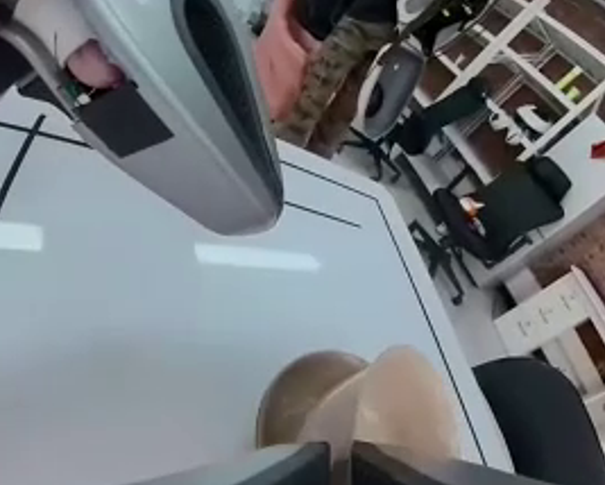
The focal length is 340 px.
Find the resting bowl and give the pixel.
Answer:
(293, 402)

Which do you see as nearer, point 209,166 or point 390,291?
point 209,166

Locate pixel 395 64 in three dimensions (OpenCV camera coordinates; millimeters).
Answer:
(404, -814, 1442)

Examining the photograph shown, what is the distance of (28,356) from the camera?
0.540 ft

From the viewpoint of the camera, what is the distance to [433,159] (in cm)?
345.0

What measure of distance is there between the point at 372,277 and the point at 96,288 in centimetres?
28.4

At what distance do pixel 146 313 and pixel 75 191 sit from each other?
0.119 m

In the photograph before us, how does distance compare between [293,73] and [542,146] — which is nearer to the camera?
[293,73]

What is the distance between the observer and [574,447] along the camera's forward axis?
1.588 feet

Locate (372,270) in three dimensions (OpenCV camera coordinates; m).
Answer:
(0.083, 0.033, 0.401)

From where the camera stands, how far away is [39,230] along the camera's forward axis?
0.708ft

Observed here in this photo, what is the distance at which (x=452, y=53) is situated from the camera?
3.133 metres

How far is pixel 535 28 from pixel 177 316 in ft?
12.208

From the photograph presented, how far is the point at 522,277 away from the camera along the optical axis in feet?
8.841

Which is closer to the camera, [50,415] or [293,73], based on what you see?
[50,415]

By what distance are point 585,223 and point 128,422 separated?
3049mm

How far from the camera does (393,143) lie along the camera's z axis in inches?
114.33

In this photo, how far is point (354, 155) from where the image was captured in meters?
2.815
